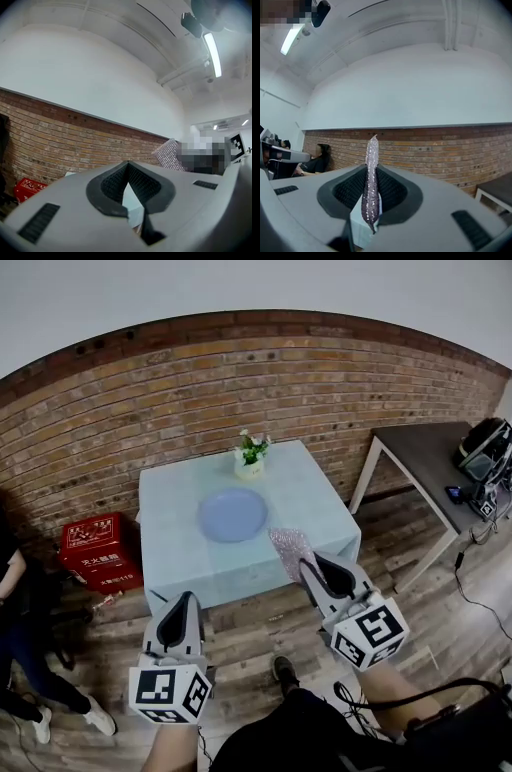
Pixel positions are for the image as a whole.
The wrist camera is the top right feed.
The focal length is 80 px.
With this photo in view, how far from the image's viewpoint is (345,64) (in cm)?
153.7

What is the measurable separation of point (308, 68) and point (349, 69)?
1.41m

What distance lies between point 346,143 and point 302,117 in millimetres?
2137

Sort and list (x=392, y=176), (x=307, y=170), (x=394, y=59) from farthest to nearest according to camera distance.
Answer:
(x=394, y=59) > (x=307, y=170) > (x=392, y=176)

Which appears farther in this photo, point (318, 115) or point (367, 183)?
point (318, 115)

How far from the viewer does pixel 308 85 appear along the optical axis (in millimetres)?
1853

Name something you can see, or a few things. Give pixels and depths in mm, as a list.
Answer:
- glittery pink-silver scrubber (372, 180): 93 mm

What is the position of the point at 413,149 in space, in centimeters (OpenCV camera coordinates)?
(30.9, 24.9, 86.7)

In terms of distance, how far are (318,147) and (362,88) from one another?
4.030 feet

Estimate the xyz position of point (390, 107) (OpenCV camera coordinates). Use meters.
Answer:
(0.061, -0.216, 0.925)

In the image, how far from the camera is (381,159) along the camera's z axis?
924mm

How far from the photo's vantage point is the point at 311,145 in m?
1.43

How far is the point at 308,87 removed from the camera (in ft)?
6.17

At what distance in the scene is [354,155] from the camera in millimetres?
1030

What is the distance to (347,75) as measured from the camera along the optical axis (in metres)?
1.44

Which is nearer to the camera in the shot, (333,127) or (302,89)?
(333,127)

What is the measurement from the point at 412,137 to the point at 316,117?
1.95 meters

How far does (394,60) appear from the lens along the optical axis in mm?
1158
